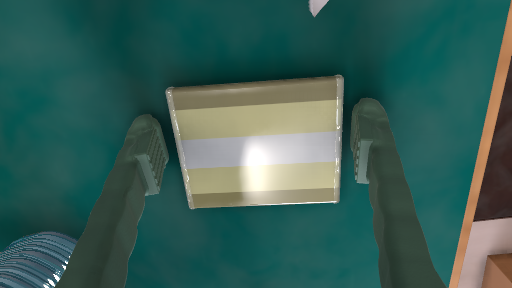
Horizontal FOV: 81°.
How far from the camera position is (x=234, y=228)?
8.26 inches

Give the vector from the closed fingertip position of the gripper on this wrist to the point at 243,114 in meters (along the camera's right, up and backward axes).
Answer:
(-0.007, 0.009, 0.008)

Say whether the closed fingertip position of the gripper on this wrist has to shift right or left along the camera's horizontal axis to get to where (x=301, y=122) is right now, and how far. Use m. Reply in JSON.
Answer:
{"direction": "right", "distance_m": 0.026}

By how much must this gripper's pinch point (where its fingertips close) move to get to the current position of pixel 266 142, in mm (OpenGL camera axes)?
(6, -6, 2)

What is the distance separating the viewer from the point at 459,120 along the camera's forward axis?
0.561ft

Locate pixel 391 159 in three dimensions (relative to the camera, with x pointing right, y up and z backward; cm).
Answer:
(5.5, -0.6, -12.1)

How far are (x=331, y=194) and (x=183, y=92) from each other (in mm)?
108

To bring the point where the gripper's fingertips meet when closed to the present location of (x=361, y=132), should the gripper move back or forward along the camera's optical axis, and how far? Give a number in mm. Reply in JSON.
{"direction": "back", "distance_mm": 38}

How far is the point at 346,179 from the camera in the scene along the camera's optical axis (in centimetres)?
19.0

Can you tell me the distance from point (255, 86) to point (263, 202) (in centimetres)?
7.5

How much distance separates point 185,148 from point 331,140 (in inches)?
3.39

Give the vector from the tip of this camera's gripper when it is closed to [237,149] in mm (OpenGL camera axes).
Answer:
(-11, -10, -1)

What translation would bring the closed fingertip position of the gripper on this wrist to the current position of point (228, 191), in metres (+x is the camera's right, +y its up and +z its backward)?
(-0.017, -0.037, -0.013)

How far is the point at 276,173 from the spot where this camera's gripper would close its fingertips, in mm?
29

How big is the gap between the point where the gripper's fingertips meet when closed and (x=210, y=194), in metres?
0.051

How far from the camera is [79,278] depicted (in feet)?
0.280

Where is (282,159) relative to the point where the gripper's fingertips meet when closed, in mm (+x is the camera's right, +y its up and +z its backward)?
(16, -16, -2)

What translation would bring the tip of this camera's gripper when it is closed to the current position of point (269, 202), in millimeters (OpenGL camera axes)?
(9, -45, -15)

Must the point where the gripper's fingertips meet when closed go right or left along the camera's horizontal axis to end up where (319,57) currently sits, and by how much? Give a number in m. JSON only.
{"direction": "right", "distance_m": 0.034}

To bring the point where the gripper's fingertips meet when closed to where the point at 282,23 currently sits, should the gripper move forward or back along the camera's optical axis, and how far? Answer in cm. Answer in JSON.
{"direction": "back", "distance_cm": 2.2}
